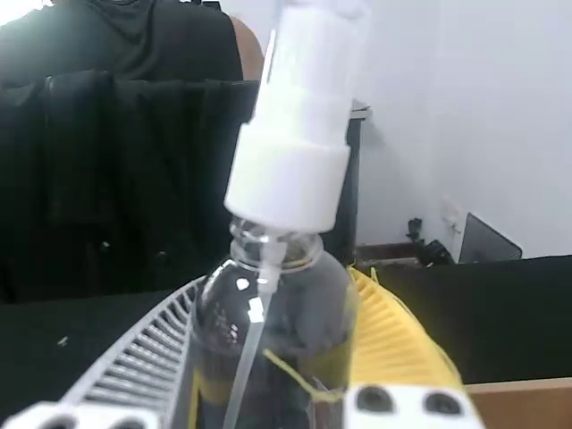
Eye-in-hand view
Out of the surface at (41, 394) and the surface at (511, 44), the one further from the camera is the surface at (511, 44).
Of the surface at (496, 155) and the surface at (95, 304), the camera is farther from the surface at (496, 155).
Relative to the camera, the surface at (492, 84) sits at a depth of 110.6cm.
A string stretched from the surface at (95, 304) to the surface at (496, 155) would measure 108.8cm.
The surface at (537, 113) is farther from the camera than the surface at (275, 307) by 86.1cm.
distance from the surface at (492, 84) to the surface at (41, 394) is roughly 120.8cm
